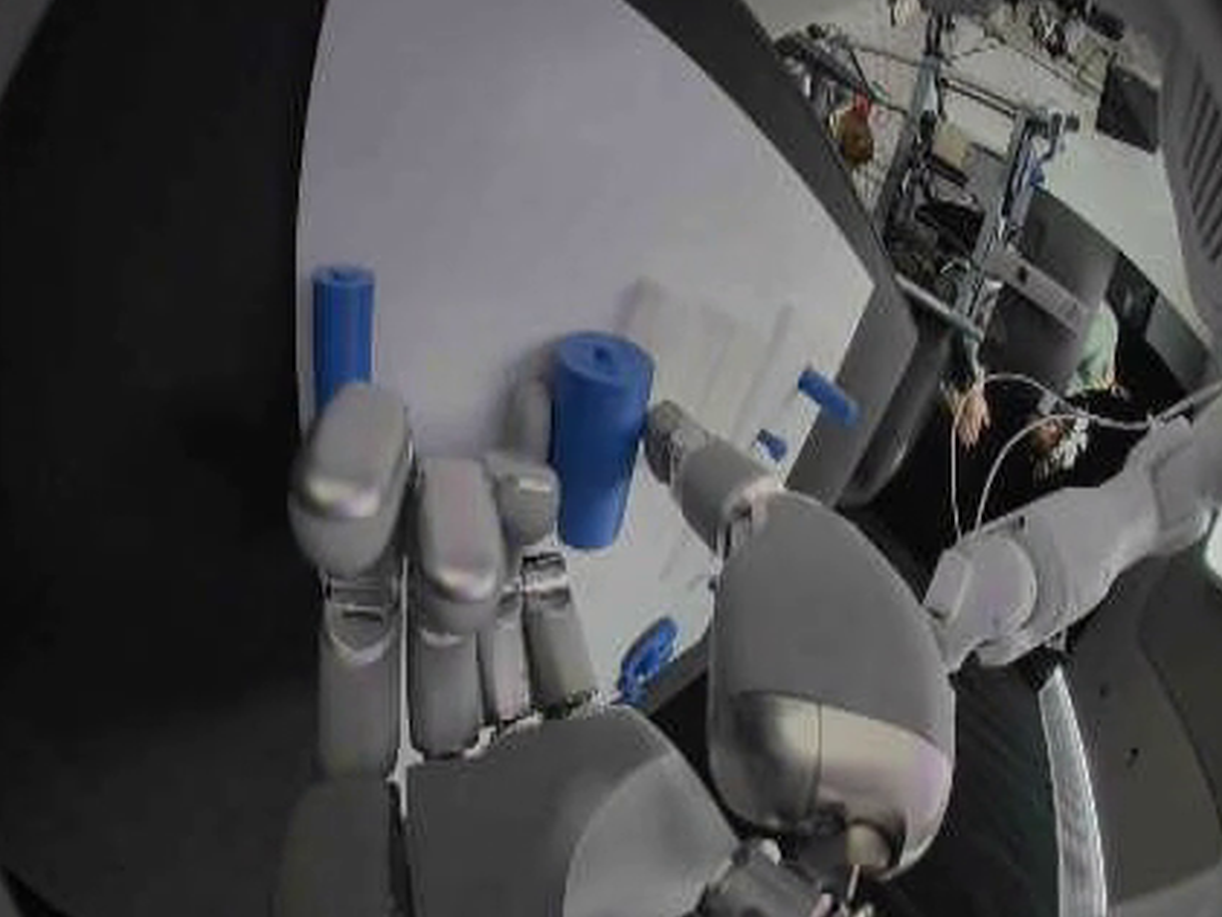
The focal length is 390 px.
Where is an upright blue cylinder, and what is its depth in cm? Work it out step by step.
Position in the image: (599, 433)
Endpoints: (553, 436), (640, 447)
Span in pixels = sqrt((640 - 553)**2 + (447 - 436)**2) = 88 px
True span ~ 3.0 cm
Depth = focal length * true span / span in pixels = 390 * 3.0 / 88 = 13.3 cm
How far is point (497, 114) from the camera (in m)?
0.08
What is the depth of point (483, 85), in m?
0.07
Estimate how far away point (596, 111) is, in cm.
9.3
